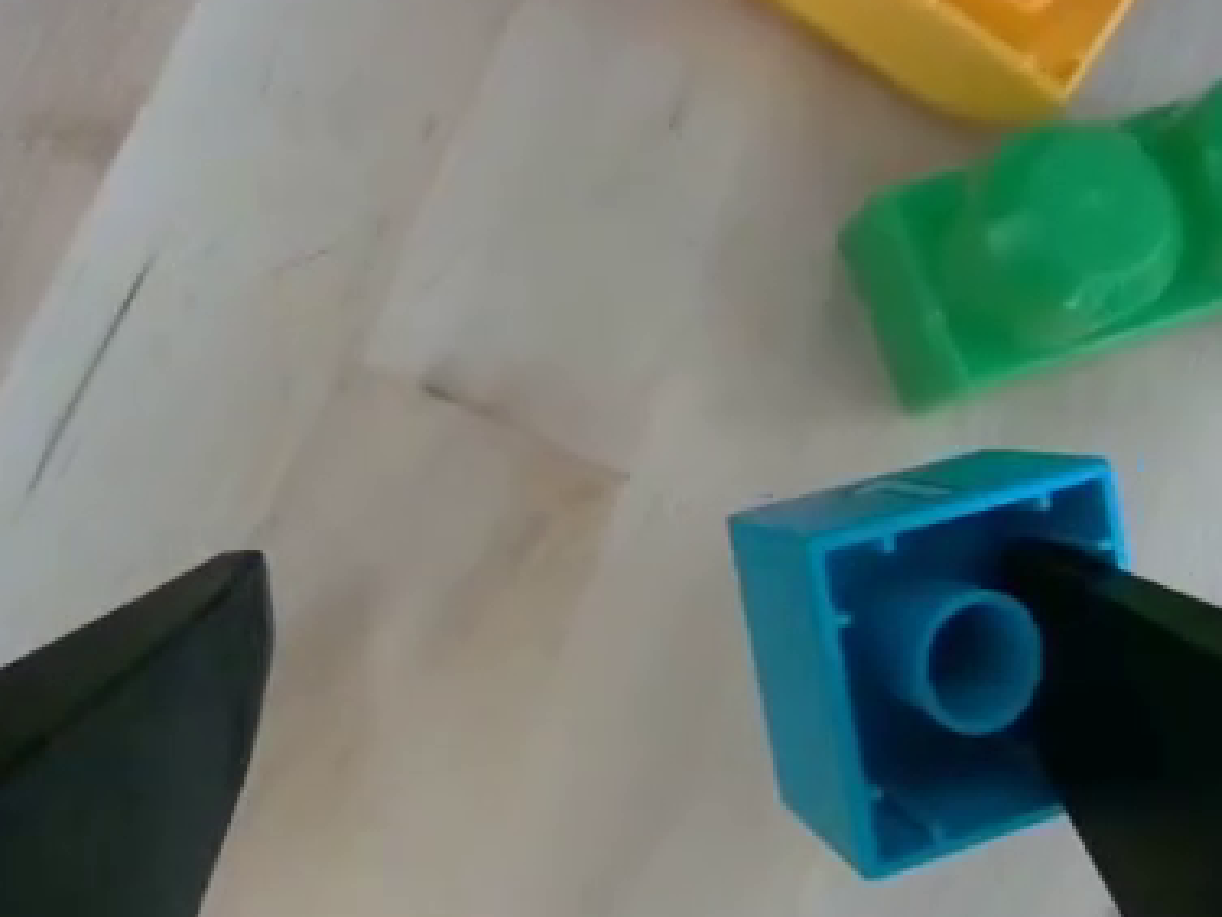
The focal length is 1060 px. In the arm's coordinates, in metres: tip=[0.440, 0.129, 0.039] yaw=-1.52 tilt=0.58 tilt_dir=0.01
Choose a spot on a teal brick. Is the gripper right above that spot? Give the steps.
Teal brick: pixel (927, 658)
Going straight down, the gripper lands at: (623, 622)
Error right in the image ≈ 0.023 m
Error up in the image ≈ -0.005 m
Image right, in the arm's axes = (cos(yaw), sin(yaw)) = (cos(-1.52), sin(-1.52)) = (0.051, -0.999)
Image up, in the arm's axes = (-sin(yaw), cos(yaw)) = (0.999, 0.051)
Move = error right × image right + error up × image up = 0.023 × (0.051, -0.999) + (-0.005) × (0.999, 0.051) = (-0.004, -0.023) m
New position = tip + move = (0.440, 0.129) + (-0.004, -0.023) = (0.436, 0.106) m
Length of the move = √((-0.004)² + (-0.023)²) = 0.023 m
Lined up (within 0.02 m)? 0.023 ≥ 0.02, so no
